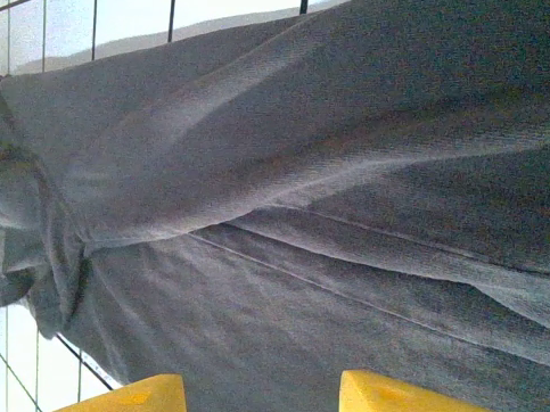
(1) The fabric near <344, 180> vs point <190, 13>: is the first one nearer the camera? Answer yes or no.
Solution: yes
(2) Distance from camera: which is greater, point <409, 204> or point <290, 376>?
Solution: point <290, 376>
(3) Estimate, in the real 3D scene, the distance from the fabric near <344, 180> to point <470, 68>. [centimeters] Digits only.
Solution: 5.9
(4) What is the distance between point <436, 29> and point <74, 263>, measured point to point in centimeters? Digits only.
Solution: 30.4
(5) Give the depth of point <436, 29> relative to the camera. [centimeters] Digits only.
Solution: 15.4
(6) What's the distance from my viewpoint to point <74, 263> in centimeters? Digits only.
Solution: 34.6
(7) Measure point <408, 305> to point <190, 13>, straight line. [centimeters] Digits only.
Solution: 18.9
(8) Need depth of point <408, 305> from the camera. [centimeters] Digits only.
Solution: 16.3
